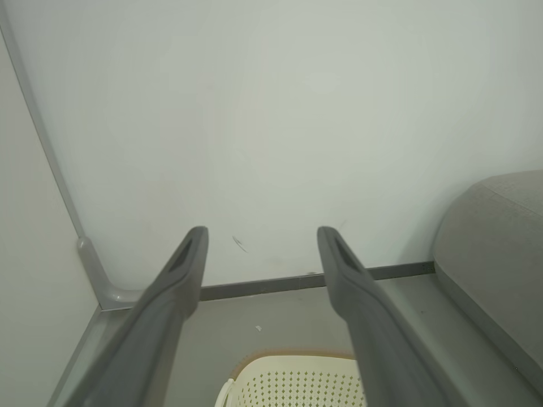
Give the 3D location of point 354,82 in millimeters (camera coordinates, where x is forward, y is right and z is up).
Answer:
(510, 153, 222)

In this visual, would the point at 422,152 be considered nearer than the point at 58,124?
No

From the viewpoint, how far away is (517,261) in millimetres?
468

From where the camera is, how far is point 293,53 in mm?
474

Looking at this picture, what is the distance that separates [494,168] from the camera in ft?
2.09

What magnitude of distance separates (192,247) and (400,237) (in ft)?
2.35

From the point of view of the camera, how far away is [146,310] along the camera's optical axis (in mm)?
67

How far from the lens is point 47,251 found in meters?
0.47

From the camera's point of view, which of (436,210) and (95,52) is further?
(436,210)

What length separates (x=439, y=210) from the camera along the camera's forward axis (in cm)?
67.9

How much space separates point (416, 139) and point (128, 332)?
63.8 centimetres

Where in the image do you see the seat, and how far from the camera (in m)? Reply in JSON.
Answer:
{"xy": [540, 237], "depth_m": 0.438}

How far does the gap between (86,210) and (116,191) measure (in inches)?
3.04

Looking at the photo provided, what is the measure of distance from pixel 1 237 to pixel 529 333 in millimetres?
828

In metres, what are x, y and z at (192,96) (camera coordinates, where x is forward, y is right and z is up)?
(0.488, -0.140, 0.189)

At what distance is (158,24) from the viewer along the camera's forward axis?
16.87 inches

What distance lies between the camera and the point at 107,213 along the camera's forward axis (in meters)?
0.57

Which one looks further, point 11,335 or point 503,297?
point 503,297
